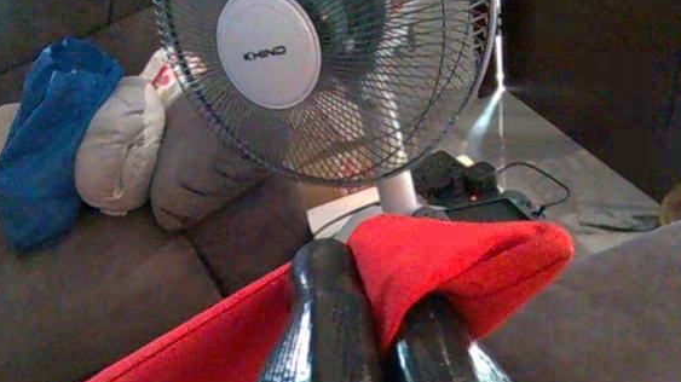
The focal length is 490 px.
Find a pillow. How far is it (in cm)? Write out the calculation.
Position in the image: (122, 140)
Edges: (104, 212), (135, 77)
Size in the image = √((135 − 104)² + (212 − 77)²) = 139 px
True size ≈ 24.4 cm
Depth = focal length × true size ÷ size in the image = 490 × 24.4 ÷ 139 = 86.0 cm
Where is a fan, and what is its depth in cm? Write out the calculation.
Position in the image: (332, 77)
Edges: (186, 93), (473, 93)
Size in the image = 473 − 186 = 287 px
True size ≈ 28.9 cm
Depth = focal length × true size ÷ size in the image = 490 × 28.9 ÷ 287 = 49.3 cm
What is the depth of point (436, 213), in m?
0.646
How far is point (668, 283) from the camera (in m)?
0.317
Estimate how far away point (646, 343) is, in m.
0.295
